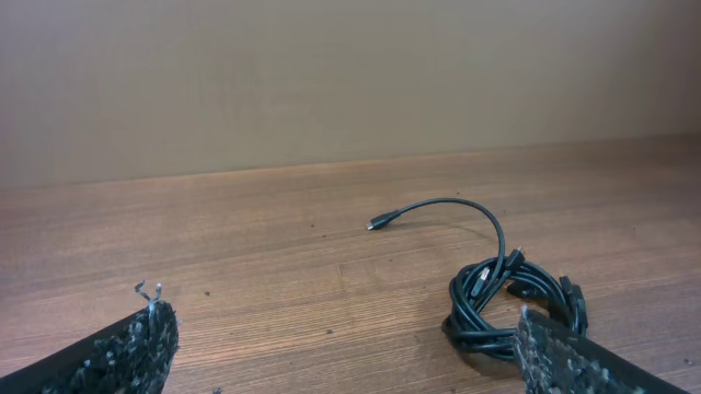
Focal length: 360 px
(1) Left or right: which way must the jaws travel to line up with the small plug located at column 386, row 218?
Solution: right
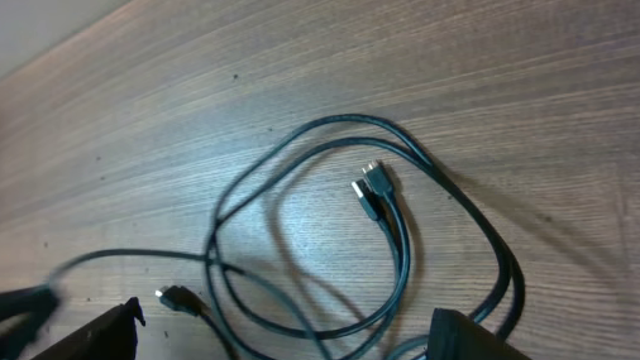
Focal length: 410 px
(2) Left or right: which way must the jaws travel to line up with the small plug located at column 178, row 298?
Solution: left
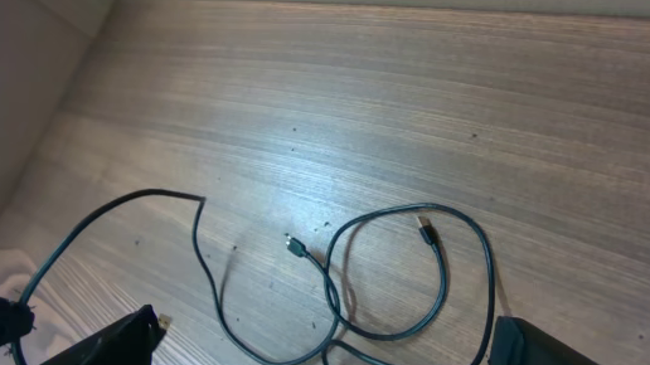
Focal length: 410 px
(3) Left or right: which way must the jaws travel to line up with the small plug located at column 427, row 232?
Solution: right
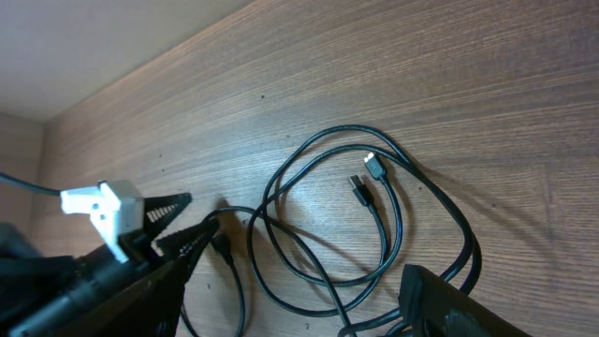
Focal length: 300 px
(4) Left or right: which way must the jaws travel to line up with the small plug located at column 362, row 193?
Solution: right
